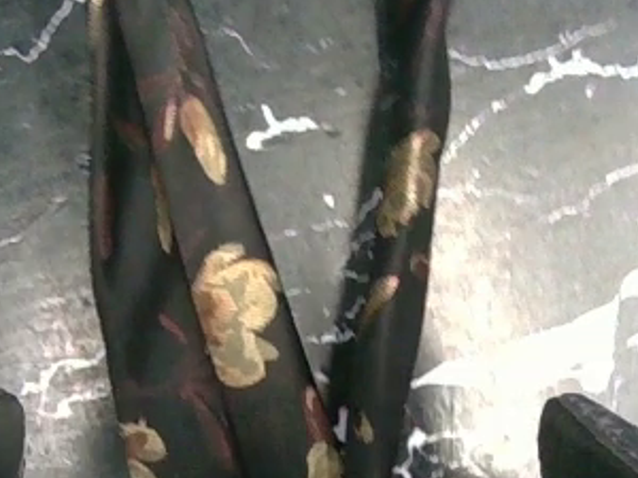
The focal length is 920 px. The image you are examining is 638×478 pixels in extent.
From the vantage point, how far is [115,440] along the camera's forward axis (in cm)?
20.7

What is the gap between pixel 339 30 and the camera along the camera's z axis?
0.699ft

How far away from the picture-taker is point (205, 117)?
209mm

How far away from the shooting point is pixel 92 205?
20.9 cm

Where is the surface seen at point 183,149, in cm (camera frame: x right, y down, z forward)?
(-3.0, -2.0, 20.9)

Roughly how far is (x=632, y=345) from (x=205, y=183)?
105mm

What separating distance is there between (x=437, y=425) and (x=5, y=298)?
0.336 feet

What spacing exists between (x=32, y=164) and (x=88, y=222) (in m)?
0.018

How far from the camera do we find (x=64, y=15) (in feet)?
0.692

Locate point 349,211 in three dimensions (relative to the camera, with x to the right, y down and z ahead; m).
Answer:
(0.007, -0.006, 0.212)

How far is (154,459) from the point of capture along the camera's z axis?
0.205 m

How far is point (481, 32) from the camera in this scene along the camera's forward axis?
0.703ft

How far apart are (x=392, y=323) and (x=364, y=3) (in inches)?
2.88

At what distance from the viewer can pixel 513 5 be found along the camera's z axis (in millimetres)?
215

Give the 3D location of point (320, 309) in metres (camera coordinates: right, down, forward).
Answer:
(0.000, 0.016, 0.210)

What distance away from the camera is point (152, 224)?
0.209 meters

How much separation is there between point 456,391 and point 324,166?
0.196ft

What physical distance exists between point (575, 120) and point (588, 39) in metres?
0.019
